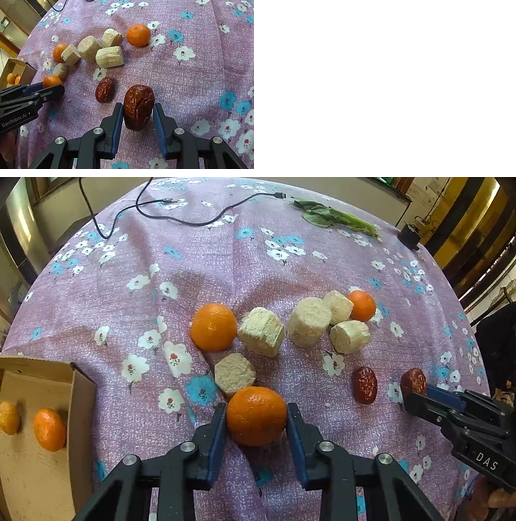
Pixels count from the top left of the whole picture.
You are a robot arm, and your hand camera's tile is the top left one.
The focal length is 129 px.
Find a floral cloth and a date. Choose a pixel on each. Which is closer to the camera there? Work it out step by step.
Floral cloth: at (212, 54), depth: about 14.4 cm
Date: at (138, 107), depth: about 11.0 cm
Compare the depths: 11.0 < 14.4
Answer: date
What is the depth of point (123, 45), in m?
0.192
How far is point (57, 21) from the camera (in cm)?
32.0
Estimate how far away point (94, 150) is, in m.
0.061
